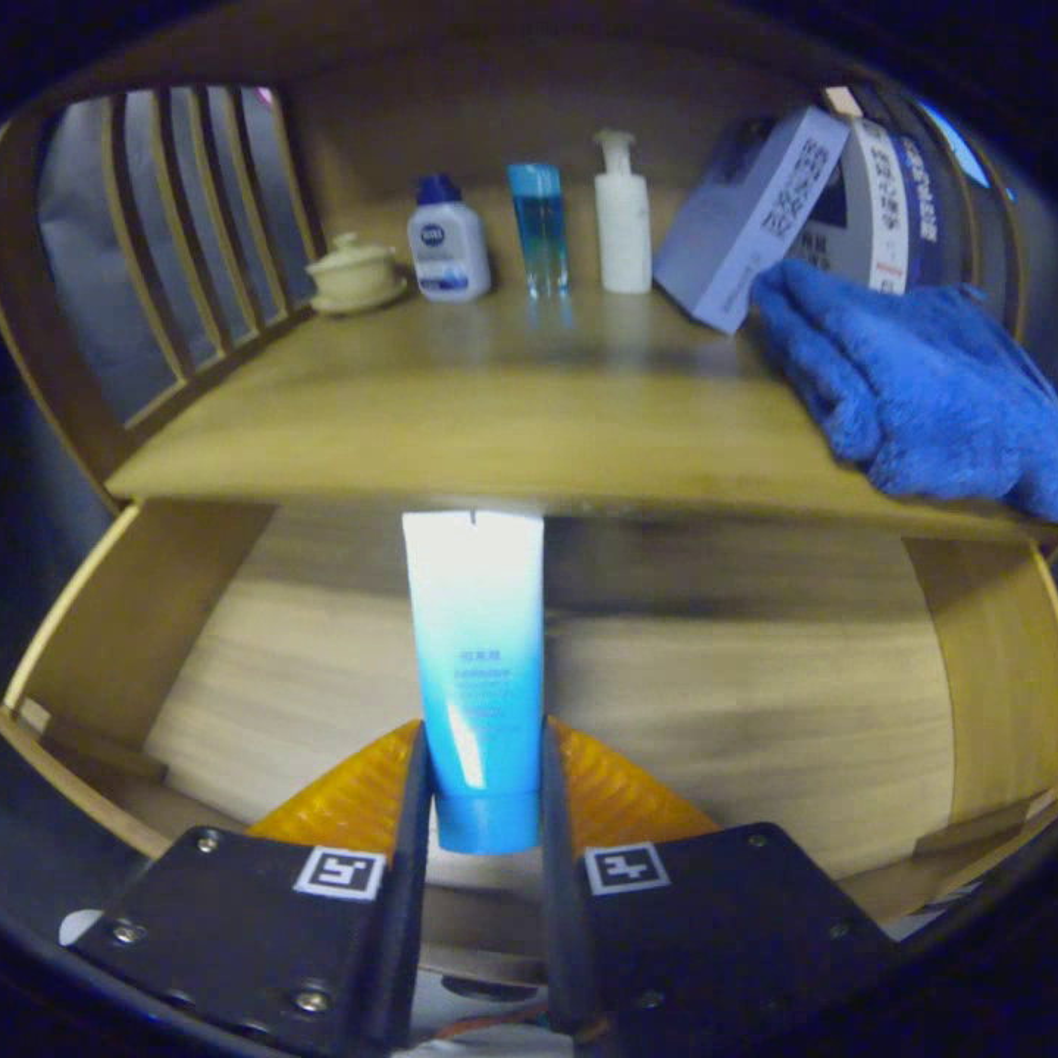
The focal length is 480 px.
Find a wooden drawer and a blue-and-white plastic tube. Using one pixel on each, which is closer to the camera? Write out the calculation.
Wooden drawer: at (565, 691), depth ~ 22.7 cm
Blue-and-white plastic tube: at (475, 661), depth ~ 12.4 cm
Compare the depths: 12.4 < 22.7
Answer: blue-and-white plastic tube
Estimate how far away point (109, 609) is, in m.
0.21
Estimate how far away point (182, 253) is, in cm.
21.9
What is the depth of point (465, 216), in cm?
27.6
